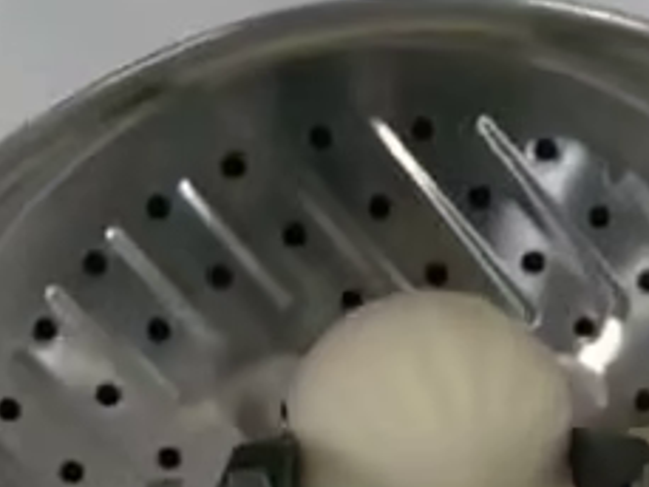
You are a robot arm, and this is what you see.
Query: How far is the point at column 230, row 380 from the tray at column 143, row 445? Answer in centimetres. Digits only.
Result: 3.1
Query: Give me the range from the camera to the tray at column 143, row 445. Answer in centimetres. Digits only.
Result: 26.4
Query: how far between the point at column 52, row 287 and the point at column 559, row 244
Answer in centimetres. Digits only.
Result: 13.9
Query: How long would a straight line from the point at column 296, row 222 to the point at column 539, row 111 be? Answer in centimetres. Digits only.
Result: 7.3
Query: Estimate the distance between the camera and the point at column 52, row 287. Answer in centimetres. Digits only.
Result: 25.6
